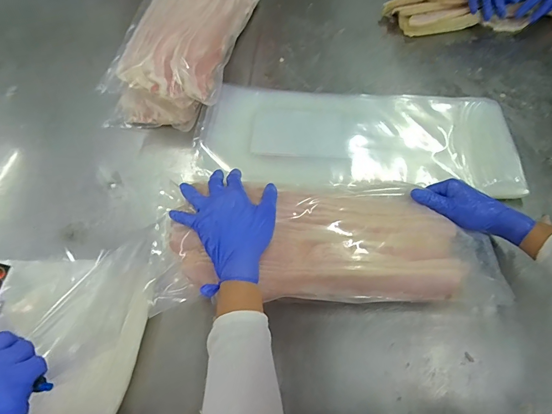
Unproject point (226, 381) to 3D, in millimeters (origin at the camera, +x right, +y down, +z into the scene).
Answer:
(-41, 148, 305)

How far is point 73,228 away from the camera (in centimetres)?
59.8

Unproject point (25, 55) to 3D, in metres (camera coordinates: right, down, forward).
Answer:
(-0.561, -0.340, 0.841)

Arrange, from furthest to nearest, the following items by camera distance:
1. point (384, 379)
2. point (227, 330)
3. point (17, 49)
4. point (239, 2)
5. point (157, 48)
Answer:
point (17, 49), point (239, 2), point (157, 48), point (384, 379), point (227, 330)

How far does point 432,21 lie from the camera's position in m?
0.69

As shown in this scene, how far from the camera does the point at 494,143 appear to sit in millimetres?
536

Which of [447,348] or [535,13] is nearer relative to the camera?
[447,348]

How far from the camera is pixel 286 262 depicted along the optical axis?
1.396ft

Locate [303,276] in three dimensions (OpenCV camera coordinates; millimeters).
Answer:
(34, 84, 424)

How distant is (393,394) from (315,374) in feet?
0.33

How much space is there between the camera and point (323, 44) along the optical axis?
734 mm

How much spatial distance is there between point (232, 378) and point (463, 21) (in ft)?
2.48

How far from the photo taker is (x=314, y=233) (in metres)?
0.44

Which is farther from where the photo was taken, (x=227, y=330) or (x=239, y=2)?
(x=239, y=2)

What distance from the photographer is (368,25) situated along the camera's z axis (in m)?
0.74

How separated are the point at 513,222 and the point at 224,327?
0.37m

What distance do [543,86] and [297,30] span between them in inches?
19.07

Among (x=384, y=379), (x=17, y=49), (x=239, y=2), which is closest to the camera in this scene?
(x=384, y=379)

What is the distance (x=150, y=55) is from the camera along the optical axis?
0.63 meters

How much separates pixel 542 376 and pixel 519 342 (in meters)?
0.04

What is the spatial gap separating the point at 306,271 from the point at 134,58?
49.2cm

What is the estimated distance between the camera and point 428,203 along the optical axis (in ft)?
1.57

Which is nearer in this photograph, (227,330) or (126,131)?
(227,330)
